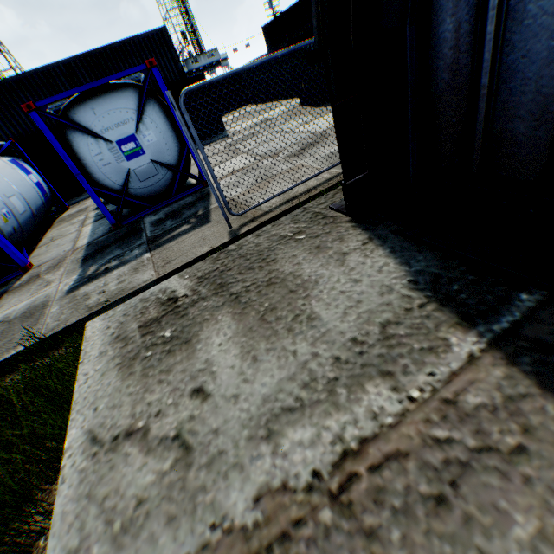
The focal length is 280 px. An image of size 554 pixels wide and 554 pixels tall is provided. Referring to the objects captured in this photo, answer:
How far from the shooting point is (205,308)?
8.54 ft

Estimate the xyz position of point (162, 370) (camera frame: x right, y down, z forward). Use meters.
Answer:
(-0.89, 0.72, 2.16)

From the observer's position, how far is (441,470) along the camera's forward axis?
1.18 m

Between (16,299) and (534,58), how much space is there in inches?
320

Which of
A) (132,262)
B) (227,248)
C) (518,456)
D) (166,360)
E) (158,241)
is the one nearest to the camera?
(518,456)

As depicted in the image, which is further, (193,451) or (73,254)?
(73,254)

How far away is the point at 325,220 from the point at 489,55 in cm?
184

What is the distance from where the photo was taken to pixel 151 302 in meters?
2.99

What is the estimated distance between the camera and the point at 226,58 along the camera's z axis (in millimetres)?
54406

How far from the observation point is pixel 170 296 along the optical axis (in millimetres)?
2963

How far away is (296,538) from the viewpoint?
1157 millimetres

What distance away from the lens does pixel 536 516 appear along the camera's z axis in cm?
100

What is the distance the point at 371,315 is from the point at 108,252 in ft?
20.5

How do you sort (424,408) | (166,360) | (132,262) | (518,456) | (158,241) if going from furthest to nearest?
(158,241) > (132,262) > (166,360) > (424,408) > (518,456)

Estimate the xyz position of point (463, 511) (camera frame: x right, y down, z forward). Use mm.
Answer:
(720, 904, 1069)

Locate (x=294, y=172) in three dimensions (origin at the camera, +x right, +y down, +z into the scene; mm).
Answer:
(418, -2456, 6523)

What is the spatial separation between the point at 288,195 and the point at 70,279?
477 cm

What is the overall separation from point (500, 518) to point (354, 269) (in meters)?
1.66

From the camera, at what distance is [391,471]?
123cm

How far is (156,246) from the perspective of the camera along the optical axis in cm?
562

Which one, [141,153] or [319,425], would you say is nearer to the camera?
[319,425]

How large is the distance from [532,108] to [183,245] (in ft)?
16.0

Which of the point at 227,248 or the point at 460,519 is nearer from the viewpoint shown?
the point at 460,519
